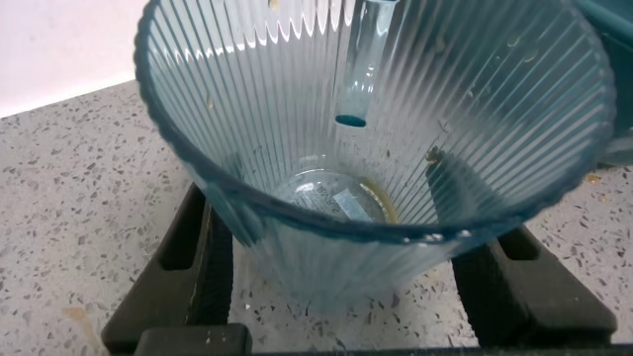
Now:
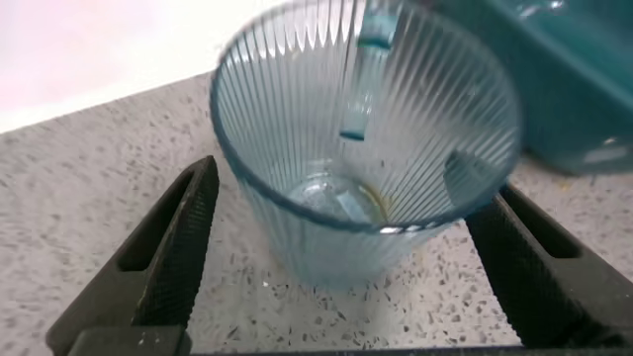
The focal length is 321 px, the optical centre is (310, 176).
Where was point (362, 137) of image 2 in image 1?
[363, 123]
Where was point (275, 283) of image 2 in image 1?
[258, 304]
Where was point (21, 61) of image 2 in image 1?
out of view
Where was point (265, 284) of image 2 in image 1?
[247, 306]
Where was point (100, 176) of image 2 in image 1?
[53, 183]
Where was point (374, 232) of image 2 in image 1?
moved
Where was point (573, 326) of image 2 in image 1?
on the gripper
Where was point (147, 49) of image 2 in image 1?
[111, 39]
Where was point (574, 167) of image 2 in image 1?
[606, 156]
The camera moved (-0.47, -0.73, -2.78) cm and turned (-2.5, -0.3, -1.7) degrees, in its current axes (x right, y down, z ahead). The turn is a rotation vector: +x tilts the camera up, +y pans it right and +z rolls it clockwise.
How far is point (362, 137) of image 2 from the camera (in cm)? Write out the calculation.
Match in image 1: (363, 123)
Lens distortion: small
Corrected for the turn = (363, 123) rotated by (2.5, 0.3, 1.7) degrees = (367, 110)
Parallax in y = 110 - 137 = -27 px
Pixels from centre = 110 - 176 = -66 px
Depth = (focal length · move down - pixels from centre · move ahead) / parallax = (321 · (-0.73) - (-66) · (-2.78)) / (-27) = (-234.33 - 183.48) / (-27) = -417.81 / (-27) = 15.5 cm
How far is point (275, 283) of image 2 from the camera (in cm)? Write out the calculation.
Match in image 1: (258, 304)
Lens distortion: small
Corrected for the turn = (258, 304) rotated by (2.5, 0.3, 1.7) degrees = (257, 286)
Parallax in x = 257 - 275 = -18 px
Pixels from centre = 257 - 310 = -53 px
Depth = (focal length · move right - pixels from centre · move ahead) / parallax = (321 · (-0.47) - (-53) · (-2.78)) / (-18) = (-150.87 - 147.34) / (-18) = -298.21 / (-18) = 16.6 cm
